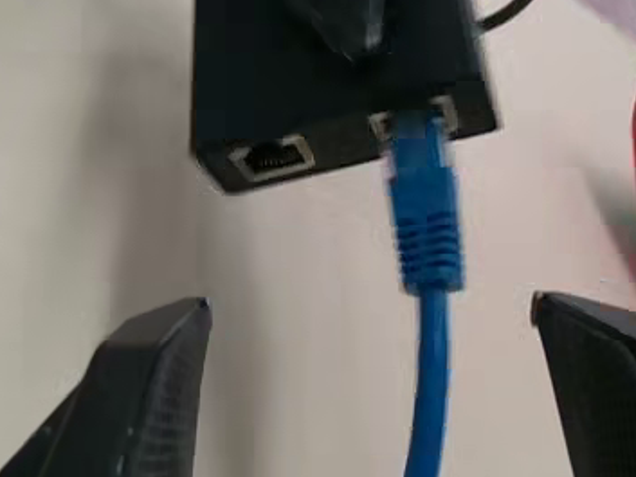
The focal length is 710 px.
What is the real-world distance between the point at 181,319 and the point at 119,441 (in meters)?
0.025

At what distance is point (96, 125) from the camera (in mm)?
248

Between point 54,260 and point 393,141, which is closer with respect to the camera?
point 393,141

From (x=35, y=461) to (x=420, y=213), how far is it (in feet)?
0.280

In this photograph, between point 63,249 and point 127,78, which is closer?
point 63,249

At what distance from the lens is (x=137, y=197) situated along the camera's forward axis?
23.9 cm

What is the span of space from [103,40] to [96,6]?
1.9 cm

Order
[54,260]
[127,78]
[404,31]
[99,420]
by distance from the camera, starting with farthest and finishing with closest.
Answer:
[127,78]
[54,260]
[404,31]
[99,420]

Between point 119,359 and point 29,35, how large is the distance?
8.51 inches

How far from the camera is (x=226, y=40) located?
0.149 meters

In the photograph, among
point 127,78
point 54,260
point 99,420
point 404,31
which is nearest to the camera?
point 99,420

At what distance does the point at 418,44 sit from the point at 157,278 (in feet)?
0.404

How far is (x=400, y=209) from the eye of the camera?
0.134 m

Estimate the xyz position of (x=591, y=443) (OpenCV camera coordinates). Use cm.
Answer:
(3.2, 2.4, 8.3)

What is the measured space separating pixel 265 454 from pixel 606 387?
0.142m

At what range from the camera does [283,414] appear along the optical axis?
218mm

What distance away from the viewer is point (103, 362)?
0.075 meters

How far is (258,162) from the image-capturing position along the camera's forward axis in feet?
0.495

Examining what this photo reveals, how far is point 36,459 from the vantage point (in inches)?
2.56

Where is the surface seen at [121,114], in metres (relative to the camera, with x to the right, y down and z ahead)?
(-0.072, -0.045, 0.258)

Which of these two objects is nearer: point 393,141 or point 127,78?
point 393,141

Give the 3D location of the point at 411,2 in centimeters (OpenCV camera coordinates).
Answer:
(1.8, -4.5, 13.7)

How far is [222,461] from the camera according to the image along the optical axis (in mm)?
196
